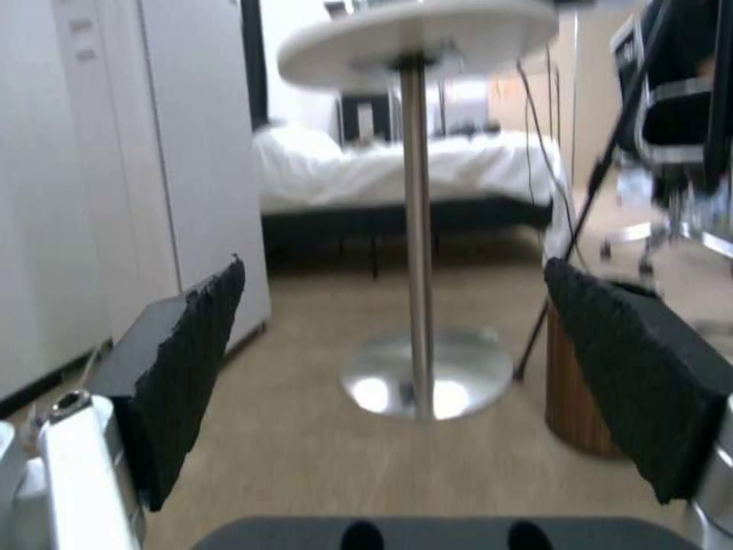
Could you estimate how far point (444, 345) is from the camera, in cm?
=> 130.8 centimetres
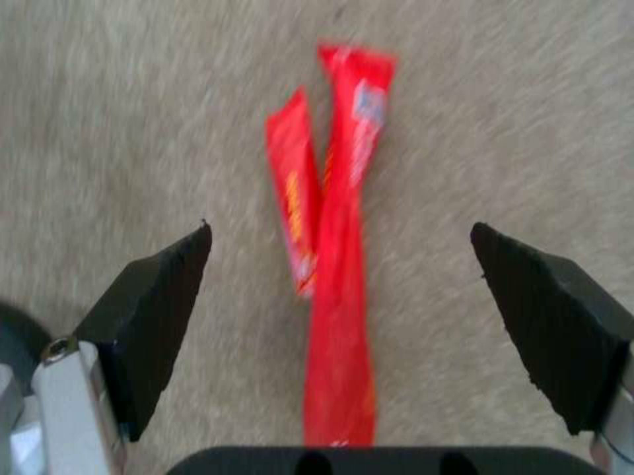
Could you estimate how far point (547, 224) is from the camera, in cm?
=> 20.2 centimetres
